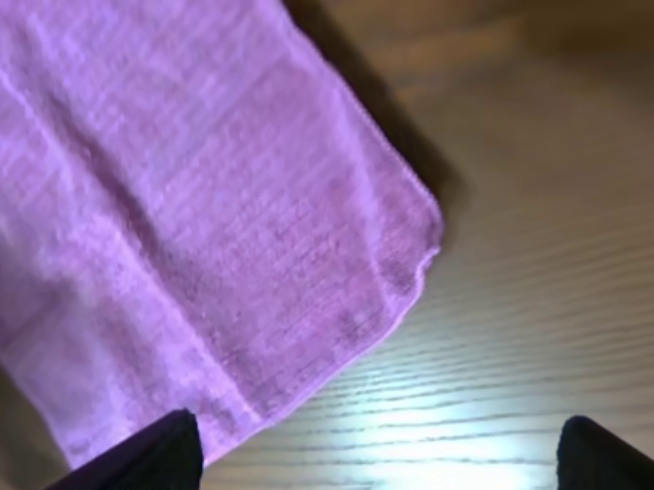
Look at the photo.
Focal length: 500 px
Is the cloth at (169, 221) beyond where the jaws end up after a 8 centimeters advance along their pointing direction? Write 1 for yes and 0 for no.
1

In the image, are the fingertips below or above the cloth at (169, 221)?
below

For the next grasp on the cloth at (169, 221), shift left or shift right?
left

